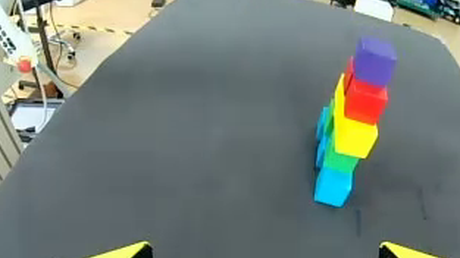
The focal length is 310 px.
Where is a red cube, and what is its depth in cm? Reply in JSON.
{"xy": [366, 98], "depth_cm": 25.0}
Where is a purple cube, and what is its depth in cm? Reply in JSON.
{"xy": [374, 60], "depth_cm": 24.3}
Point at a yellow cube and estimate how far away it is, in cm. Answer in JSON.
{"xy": [357, 135], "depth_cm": 26.2}
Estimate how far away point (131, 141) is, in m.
0.322
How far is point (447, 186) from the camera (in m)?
0.352
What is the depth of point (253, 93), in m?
0.419
